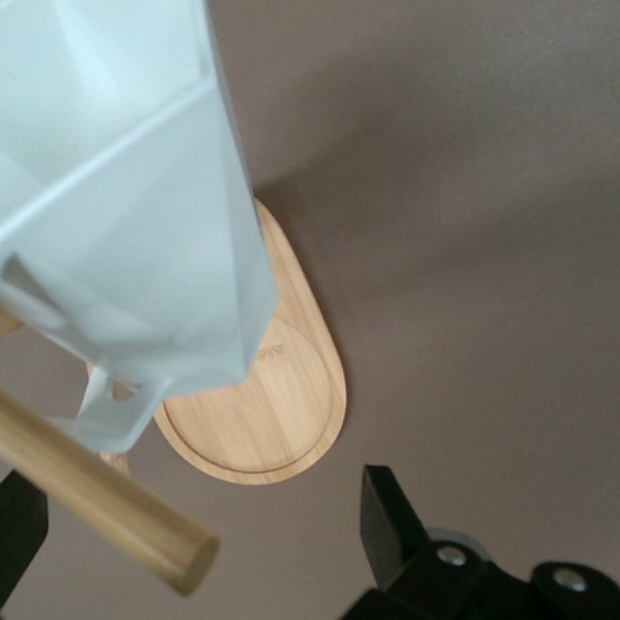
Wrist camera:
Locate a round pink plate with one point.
I can't spot any round pink plate.
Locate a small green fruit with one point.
There isn't a small green fruit in this view.
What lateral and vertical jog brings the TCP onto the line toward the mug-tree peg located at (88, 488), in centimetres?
I'd say 1.3 centimetres to the left and 3.8 centimetres up.
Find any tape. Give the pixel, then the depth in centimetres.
I can't tell, because I don't see any tape.
